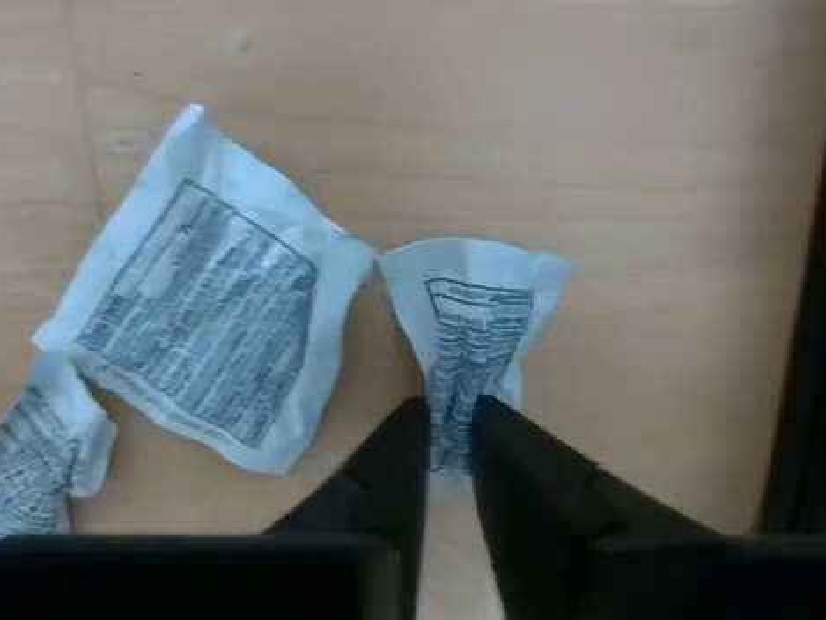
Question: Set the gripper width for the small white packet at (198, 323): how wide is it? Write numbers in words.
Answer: Five centimetres.

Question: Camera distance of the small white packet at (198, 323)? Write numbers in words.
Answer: Ten centimetres.

